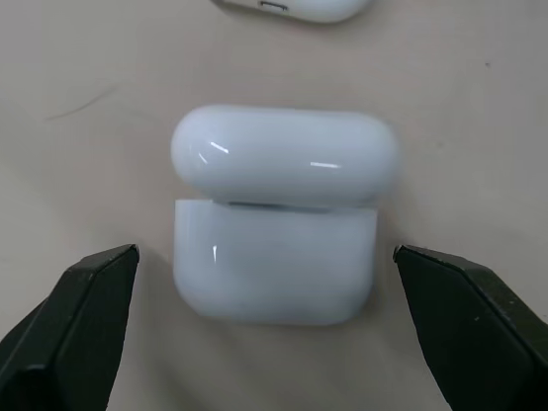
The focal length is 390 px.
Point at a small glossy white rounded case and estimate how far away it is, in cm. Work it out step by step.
Location: (278, 251)
Edge pixels: (275, 322), (287, 109)
Span in pixels = sqrt((287 - 275)^2 + (322 - 109)^2) = 213 px
Real span: about 4.6 cm
Depth = focal length * real span / span in pixels = 390 * 4.6 / 213 = 8.4 cm
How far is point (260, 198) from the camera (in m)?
0.080
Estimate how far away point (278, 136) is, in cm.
7.4
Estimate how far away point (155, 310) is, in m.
0.099
